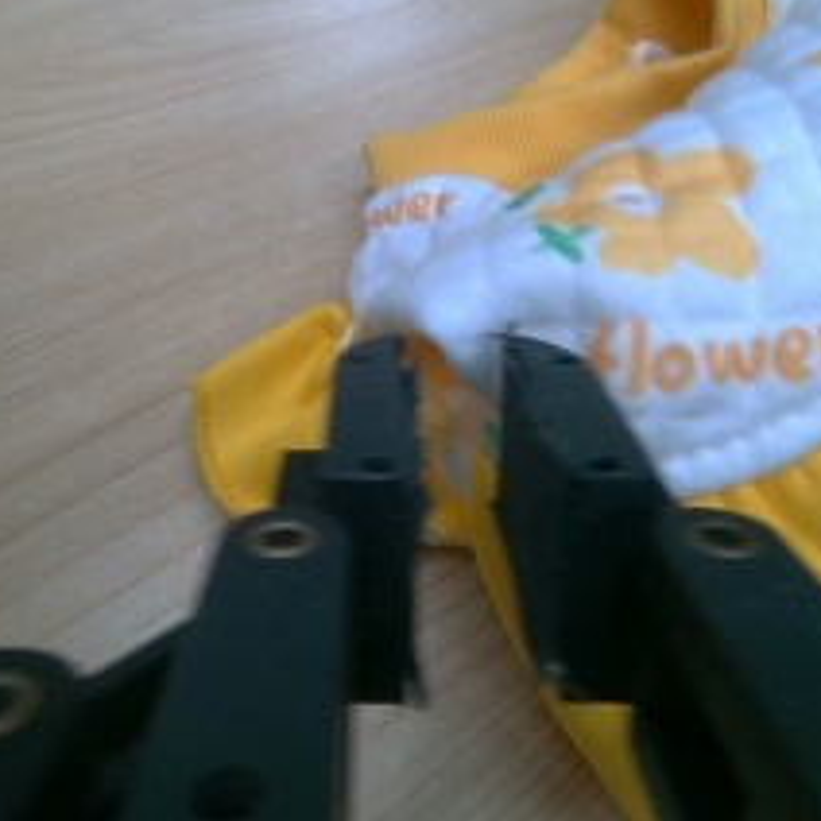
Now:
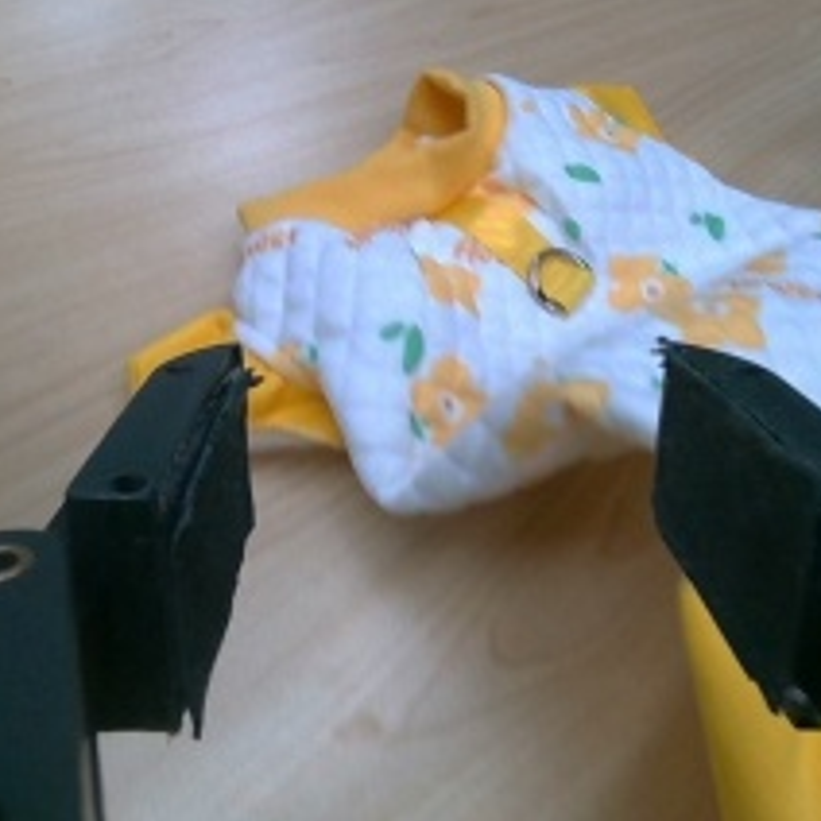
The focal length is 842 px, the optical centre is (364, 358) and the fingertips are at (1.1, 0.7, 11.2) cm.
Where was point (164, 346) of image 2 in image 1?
[246, 364]
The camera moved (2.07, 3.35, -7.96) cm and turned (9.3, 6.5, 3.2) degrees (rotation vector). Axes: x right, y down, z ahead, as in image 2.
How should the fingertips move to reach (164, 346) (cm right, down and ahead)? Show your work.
Match in image 1: (246, 364)
Lens distortion: small
With the camera's turn undone = (246, 364) rotated by (-9.3, -6.5, -3.2) degrees = (148, 514)
Shift in y = 514 - 346 = 168 px
Pixels from centre = 514 - 358 = 156 px
Depth = (focal length * move down - pixels from centre * move ahead) / shift = (842 * 3.35 - 156 * (-7.96)) / 168 = (2820.7 - (-1241.76)) / 168 = 4062.46 / 168 = 24.2 cm
Right of the camera = (x - centre x) * depth / focal length = (164 - 364) * 24.2 / 842 = -5.7 cm
Down from the camera = (y - centre y) * depth / focal length = (346 - 358) * 24.2 / 842 = -0.3 cm
From the fingertips = (right, down, depth) - fingertips = (-5.7, -0.3, 24.2) - (1.1, 0.7, 11.2) = (-6.8, -1.0, 13.0) cm
Is that point where the fingertips would close? no
